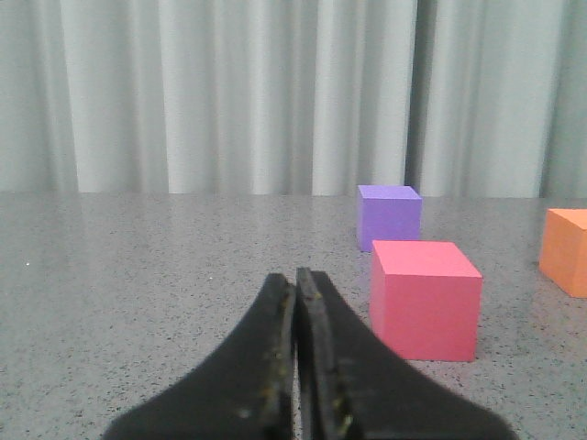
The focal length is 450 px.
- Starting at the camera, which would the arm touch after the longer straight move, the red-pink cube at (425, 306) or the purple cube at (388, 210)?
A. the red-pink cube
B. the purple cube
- B.
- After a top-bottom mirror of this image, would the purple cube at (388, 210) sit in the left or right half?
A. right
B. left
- A.
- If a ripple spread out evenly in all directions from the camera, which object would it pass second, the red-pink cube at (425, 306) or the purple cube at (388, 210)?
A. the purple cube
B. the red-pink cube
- A.
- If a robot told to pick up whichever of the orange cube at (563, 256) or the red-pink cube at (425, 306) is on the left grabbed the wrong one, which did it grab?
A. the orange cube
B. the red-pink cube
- A.
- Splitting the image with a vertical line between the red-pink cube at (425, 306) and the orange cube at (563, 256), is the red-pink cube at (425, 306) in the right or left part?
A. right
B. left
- B.
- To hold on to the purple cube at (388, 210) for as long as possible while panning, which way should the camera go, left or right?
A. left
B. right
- B.
